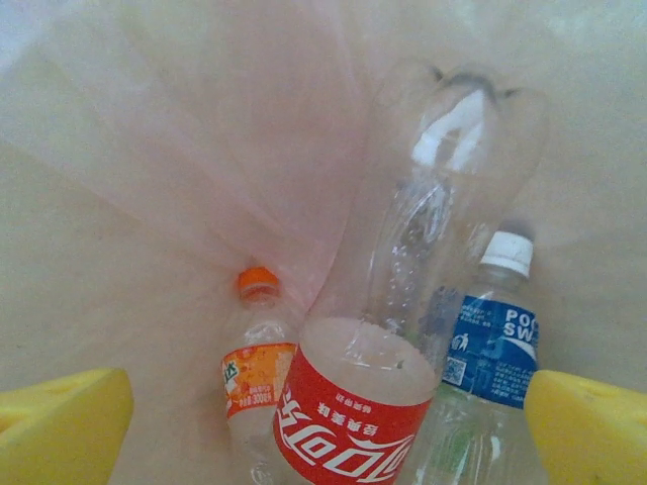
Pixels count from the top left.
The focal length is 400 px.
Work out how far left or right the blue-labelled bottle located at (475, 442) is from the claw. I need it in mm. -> 73 mm right
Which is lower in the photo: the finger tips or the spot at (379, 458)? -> The spot at (379, 458)
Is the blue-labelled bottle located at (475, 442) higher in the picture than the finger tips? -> No
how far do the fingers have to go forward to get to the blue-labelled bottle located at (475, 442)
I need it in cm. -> Approx. 6.2 cm
